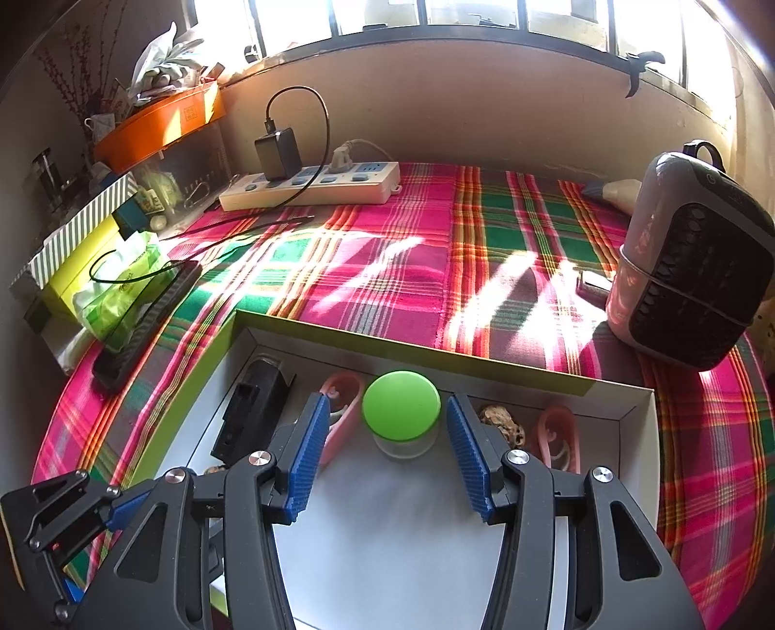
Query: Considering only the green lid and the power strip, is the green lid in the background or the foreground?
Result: The foreground.
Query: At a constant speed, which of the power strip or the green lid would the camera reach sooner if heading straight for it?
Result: The green lid.
